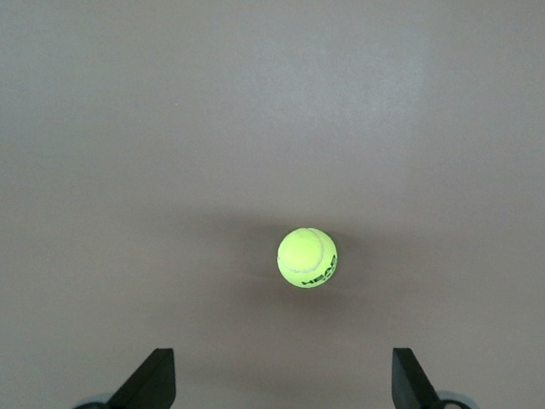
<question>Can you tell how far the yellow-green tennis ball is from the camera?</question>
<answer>Approximately 392 mm.</answer>
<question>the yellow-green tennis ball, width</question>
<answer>Approximately 64 mm.</answer>
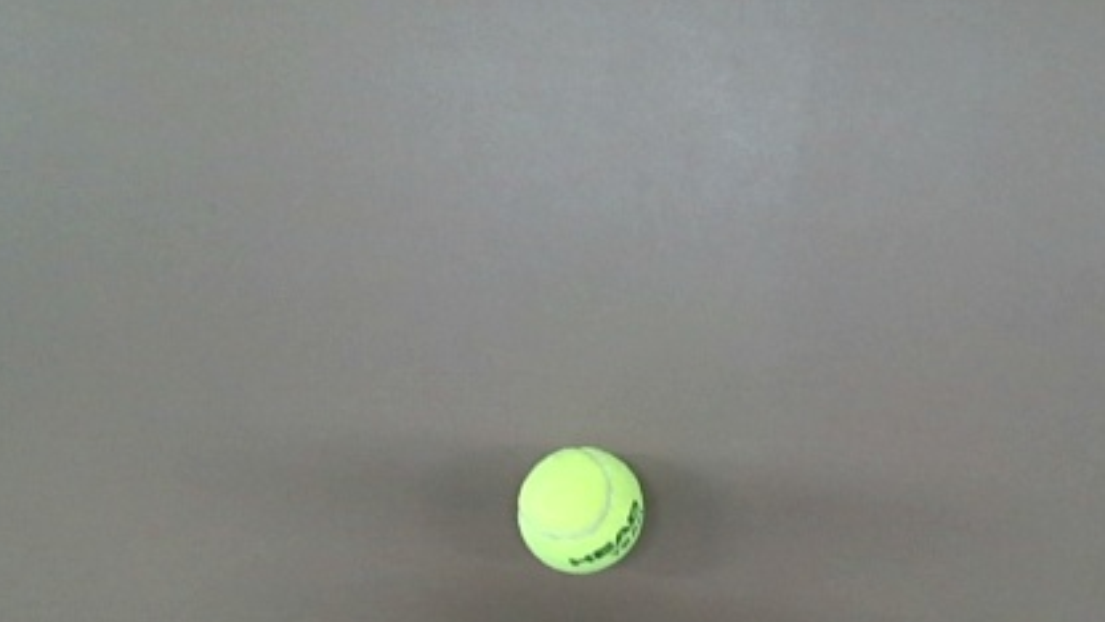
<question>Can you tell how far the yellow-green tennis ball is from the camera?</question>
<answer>Approximately 526 mm.</answer>
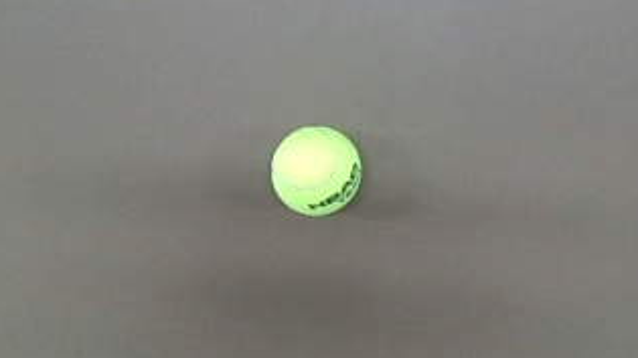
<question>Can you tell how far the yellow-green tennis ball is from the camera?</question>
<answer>Approximately 562 mm.</answer>
